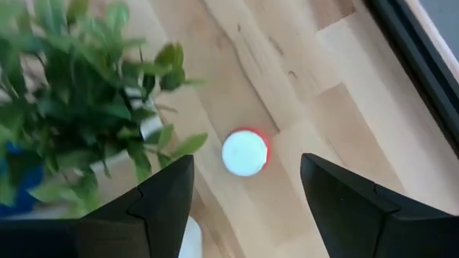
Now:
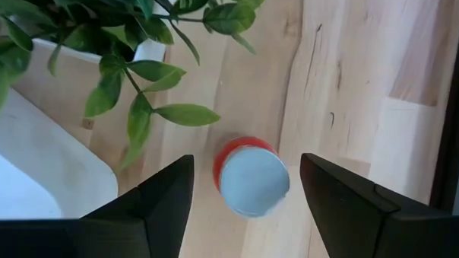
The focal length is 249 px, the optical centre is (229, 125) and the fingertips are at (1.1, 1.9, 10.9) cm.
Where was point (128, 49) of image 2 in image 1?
[137, 136]
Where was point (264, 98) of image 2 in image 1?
[239, 97]
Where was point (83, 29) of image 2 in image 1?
[109, 142]
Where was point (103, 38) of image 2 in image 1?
[121, 141]
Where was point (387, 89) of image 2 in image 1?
[313, 26]
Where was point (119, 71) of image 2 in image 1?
[141, 151]
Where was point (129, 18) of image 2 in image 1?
[123, 120]
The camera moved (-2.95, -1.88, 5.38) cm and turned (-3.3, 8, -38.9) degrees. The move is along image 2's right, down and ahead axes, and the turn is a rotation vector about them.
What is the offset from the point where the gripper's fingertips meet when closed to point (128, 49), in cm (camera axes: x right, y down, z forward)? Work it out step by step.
In image 1: (137, 136)
Lens distortion: small
Corrected for the turn = (137, 136) rotated by (3.3, -8, 38.9) degrees = (117, 47)
Shift in x = 117 - 128 = -11 px
Pixels from centre = 117 - 229 = -112 px
Depth = (focal length * move right - pixels from centre * move ahead) / shift = (249 * (-2.95) - (-112) * 5.38) / (-11) = (-734.55 - (-602.56)) / (-11) = -131.99 / (-11) = 12.0 cm
Right of the camera = (x - centre x) * depth / focal length = (128 - 229) * 12.0 / 249 = -4.9 cm
Down from the camera = (y - centre y) * depth / focal length = (49 - 125) * 12.0 / 249 = -3.7 cm
From the fingertips = (right, down, depth) - fingertips = (-4.9, -3.7, 12.0) - (1.1, 1.9, 10.9) = (-6.0, -5.6, 1.1) cm
If I closed now, would that point be between the fingertips? no
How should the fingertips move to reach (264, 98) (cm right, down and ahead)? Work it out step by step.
In image 1: (239, 97)
Lens distortion: small
Corrected for the turn = (239, 97) rotated by (3.3, -8, 38.9) degrees = (227, 85)
Shift in x = 227 - 264 = -37 px
Pixels from centre = 227 - 229 = -2 px
Depth = (focal length * move right - pixels from centre * move ahead) / shift = (249 * (-2.95) - (-2) * 5.38) / (-37) = (-734.55 - (-10.76)) / (-37) = -723.79 / (-37) = 19.6 cm
Right of the camera = (x - centre x) * depth / focal length = (264 - 229) * 19.6 / 249 = 2.8 cm
Down from the camera = (y - centre y) * depth / focal length = (98 - 125) * 19.6 / 249 = -2.1 cm
From the fingertips = (right, down, depth) - fingertips = (2.8, -2.1, 19.6) - (1.1, 1.9, 10.9) = (1.7, -4.0, 8.7) cm
If I closed now, would that point be between the fingertips? no
